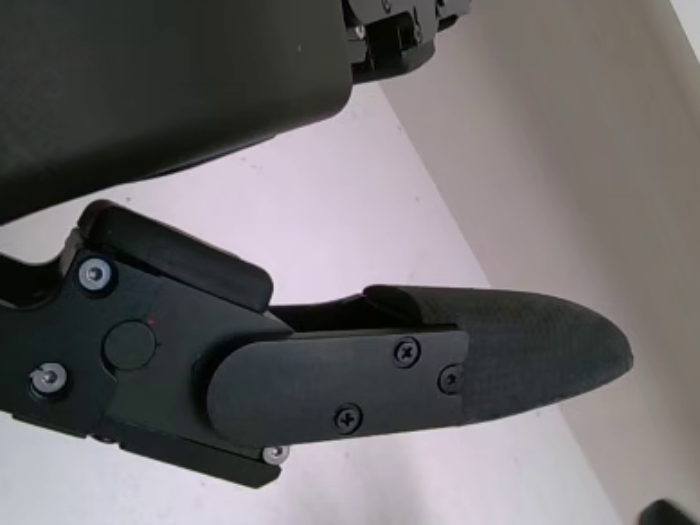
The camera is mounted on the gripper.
The depth of point column 675, row 227 is 52.3 cm.
From the viewpoint of this photo, point column 389, row 182 is 42.9 cm away.
When point column 645, row 272 and point column 283, row 241 are compared by distance to the camera, the closer is point column 283, row 241.
